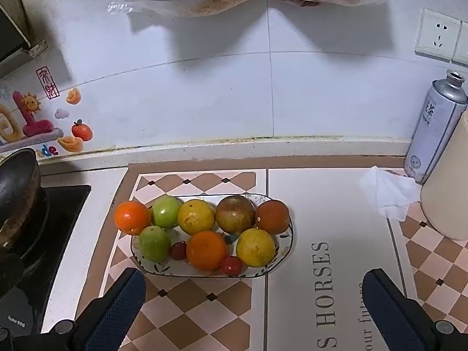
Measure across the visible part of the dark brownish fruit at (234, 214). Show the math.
Real span ≈ 6.2 cm
Endpoints: (217, 224), (252, 204)
Apparent span = √((252 − 217)² + (224 − 204)²) = 40 px
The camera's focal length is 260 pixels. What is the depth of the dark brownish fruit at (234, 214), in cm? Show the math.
Depth = focal length × real span ÷ apparent span = 260 × 6.2 ÷ 40 = 40.3 cm
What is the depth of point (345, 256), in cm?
40.1
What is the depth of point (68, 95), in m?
0.43
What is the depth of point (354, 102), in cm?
45.6
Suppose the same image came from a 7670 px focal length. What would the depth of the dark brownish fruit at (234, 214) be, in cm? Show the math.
Depth = focal length × real span ÷ apparent span = 7670 × 6.2 ÷ 40 = 1188.8 cm
